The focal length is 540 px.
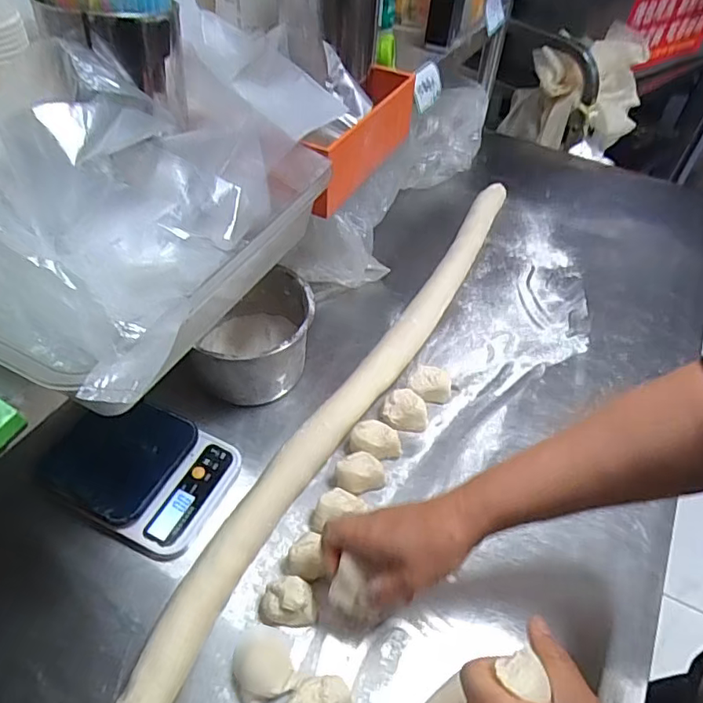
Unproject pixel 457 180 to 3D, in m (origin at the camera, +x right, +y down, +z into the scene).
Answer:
(0.197, -0.319, 1.016)

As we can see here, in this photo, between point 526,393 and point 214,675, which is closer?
point 214,675

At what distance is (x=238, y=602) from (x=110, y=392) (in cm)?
31.1

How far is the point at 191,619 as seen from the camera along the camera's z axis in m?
0.476

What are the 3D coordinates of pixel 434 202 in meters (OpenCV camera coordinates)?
(0.154, -0.277, 1.015)

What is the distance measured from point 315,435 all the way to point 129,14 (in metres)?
0.418

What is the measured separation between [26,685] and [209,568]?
0.175 metres

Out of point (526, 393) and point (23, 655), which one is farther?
point (526, 393)

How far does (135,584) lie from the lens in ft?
1.705

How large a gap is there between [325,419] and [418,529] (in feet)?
0.739

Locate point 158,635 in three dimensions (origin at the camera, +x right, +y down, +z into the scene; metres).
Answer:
(-0.165, 0.243, 0.465)

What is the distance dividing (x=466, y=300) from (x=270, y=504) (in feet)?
1.421

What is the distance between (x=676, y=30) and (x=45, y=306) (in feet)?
5.468

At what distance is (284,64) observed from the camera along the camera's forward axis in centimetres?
50.6

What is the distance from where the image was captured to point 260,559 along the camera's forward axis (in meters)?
0.544

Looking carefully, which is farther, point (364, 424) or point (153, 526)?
point (364, 424)

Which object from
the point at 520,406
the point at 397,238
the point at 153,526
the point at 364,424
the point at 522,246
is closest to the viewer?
the point at 153,526

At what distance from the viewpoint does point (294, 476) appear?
578mm

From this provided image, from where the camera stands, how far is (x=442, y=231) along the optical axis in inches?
41.07

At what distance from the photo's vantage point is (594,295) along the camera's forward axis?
828mm

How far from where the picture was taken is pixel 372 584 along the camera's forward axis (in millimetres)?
445

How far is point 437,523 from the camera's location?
416 millimetres

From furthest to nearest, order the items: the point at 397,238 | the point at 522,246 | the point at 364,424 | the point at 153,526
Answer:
1. the point at 397,238
2. the point at 522,246
3. the point at 364,424
4. the point at 153,526
